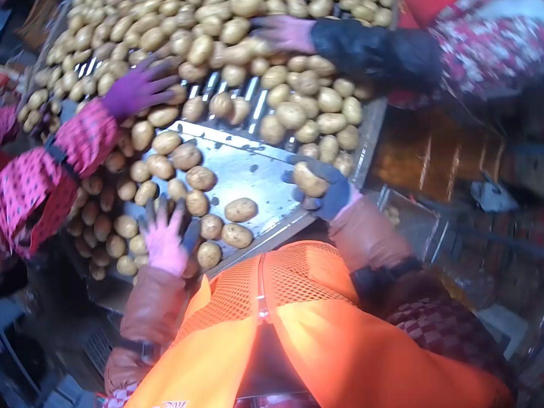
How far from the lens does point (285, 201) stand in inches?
21.50

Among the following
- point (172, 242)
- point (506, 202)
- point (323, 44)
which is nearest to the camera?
point (323, 44)

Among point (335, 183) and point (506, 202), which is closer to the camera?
point (335, 183)

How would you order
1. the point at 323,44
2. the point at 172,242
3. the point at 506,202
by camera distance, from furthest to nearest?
the point at 506,202 > the point at 172,242 > the point at 323,44

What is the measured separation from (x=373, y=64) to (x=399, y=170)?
727 millimetres

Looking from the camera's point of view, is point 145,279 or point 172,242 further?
point 172,242

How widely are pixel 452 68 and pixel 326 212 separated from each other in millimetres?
343

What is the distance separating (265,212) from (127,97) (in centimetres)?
39.7

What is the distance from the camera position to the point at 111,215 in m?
0.49

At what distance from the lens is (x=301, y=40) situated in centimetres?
38.1

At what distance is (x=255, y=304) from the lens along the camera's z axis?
9.61 inches

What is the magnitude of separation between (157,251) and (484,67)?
703 millimetres

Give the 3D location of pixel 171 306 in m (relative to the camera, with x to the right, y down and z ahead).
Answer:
(-0.182, 0.183, 0.371)

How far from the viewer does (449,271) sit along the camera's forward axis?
1.29 meters

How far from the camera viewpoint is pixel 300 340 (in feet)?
0.57

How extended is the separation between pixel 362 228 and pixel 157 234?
0.39 meters

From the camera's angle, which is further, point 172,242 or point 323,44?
point 172,242

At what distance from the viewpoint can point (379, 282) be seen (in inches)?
13.04

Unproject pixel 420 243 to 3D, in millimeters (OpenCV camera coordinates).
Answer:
(522, 143, 718)

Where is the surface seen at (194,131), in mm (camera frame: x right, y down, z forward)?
(-175, -161, 496)

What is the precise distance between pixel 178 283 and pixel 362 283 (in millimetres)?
323

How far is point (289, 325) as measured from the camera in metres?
0.20

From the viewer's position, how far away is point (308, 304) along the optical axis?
0.23 m
